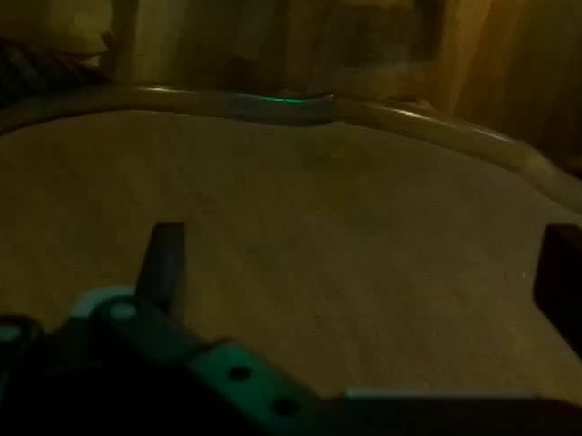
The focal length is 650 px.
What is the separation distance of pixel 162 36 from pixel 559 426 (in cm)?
106.2

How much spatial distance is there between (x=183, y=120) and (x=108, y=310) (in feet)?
1.047

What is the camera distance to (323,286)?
431mm

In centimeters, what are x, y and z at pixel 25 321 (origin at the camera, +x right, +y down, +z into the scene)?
(-4.5, 1.8, 10.9)

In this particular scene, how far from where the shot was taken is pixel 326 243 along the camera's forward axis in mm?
425

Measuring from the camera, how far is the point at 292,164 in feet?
1.370

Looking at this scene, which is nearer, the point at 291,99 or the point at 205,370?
the point at 205,370

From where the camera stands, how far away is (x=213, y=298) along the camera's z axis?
44.1cm

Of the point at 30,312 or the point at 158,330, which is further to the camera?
the point at 30,312

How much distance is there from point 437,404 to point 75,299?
395 mm

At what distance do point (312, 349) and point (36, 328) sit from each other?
1.127 feet

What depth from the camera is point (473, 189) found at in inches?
16.03

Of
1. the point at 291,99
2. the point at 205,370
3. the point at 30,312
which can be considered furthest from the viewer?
the point at 30,312

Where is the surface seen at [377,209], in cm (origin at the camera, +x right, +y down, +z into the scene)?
(5.4, -0.6, 41.7)

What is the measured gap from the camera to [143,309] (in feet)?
0.378

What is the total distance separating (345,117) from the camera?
0.411m

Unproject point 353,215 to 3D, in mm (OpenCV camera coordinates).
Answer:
(39, -2, 419)

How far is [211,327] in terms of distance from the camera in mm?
444

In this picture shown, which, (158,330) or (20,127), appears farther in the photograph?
(20,127)

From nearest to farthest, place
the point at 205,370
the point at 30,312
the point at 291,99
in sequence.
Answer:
the point at 205,370
the point at 291,99
the point at 30,312

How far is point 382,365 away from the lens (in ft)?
1.433

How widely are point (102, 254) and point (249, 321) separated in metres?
0.111

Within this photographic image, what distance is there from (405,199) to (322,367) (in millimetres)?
125
